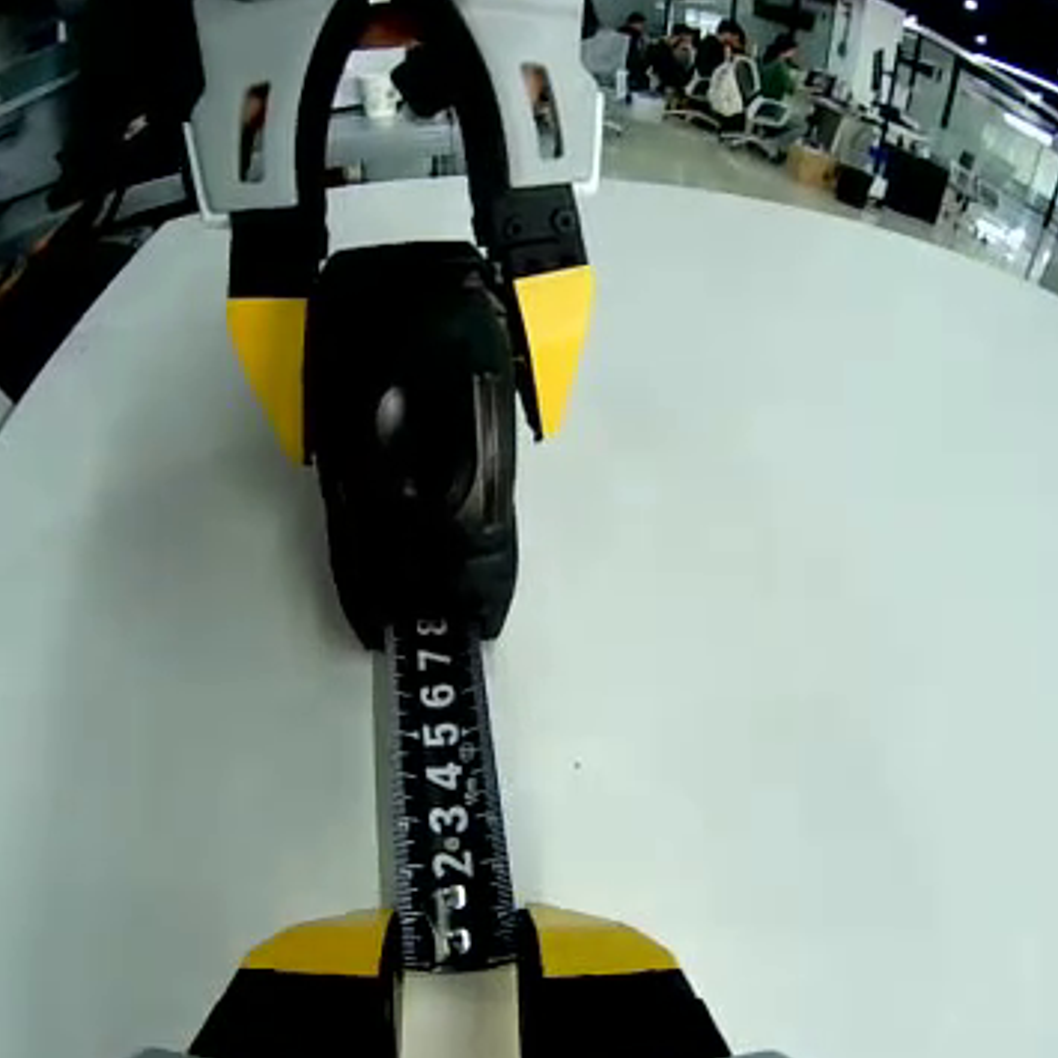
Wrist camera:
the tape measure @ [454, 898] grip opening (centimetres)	2.3
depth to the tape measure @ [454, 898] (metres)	0.114
